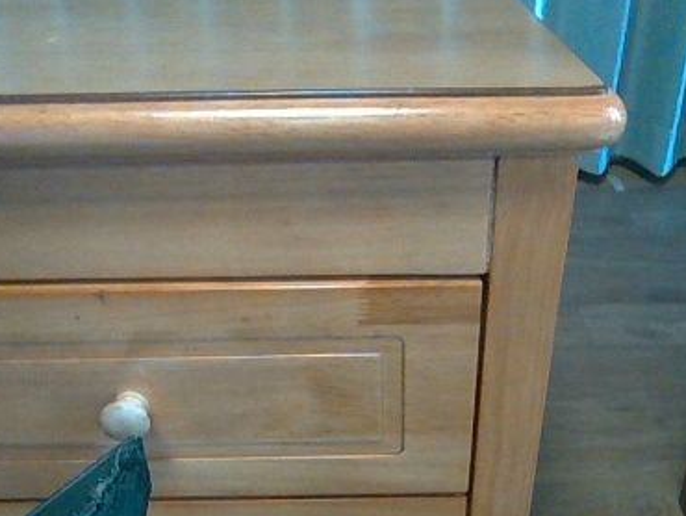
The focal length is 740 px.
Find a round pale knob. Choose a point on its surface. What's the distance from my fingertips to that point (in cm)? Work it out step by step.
Where the fingertips would meet: at (435, 457), depth ≈ 10.0 cm
Round pale knob: at (127, 416), depth ≈ 38.7 cm
Forward = object depth - fingertip depth = 38.7 - 10.0 = 28.7 cm
Right of the fingertips ≈ -14.0 cm
Down from the fingertips ≈ 4.3 cm
Straight-line distance = √(forward² + right² + down²) = √(28.7² + (-14.0)² + 4.3²) = 32.2 cm
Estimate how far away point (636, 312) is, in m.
1.031
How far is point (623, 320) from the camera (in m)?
1.018
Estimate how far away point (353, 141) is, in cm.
31.5
